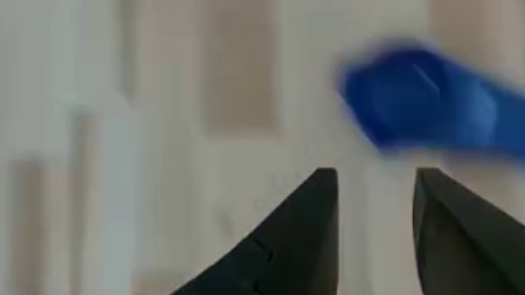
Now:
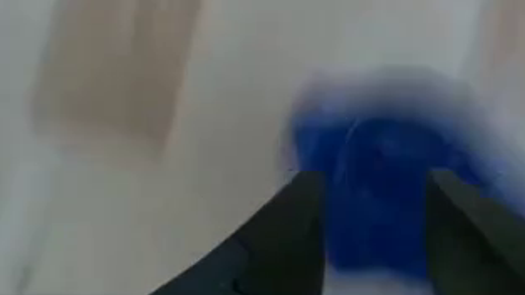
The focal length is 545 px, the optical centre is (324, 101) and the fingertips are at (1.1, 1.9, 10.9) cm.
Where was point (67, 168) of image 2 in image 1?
[228, 156]
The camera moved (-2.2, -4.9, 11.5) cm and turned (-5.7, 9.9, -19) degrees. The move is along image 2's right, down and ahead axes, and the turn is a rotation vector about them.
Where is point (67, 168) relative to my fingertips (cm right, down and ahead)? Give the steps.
Match in image 1: (228, 156)
Lens distortion: small
Corrected for the turn = (228, 156) rotated by (5.7, -9.9, 19) degrees = (124, 52)
Disparity in y = 52 - 168 = -116 px
Pixels from centre = 52 - 101 = -49 px
Depth = (focal length * move down - pixels from centre * move ahead) / disparity = (545 * (-4.9) - (-49) * 11.5) / (-116) = (-2670.5 - (-563.5)) / (-116) = -2107 / (-116) = 18.2 cm
Right of the camera = (x - centre x) * depth / focal length = (67 - 324) * 18.2 / 545 = -8.6 cm
Down from the camera = (y - centre y) * depth / focal length = (168 - 101) * 18.2 / 545 = 2.2 cm
From the fingertips = (right, down, depth) - fingertips = (-8.6, 2.2, 18.2) - (1.1, 1.9, 10.9) = (-9.7, 0.3, 7.3) cm
Would the fingertips close on that exact spot? no
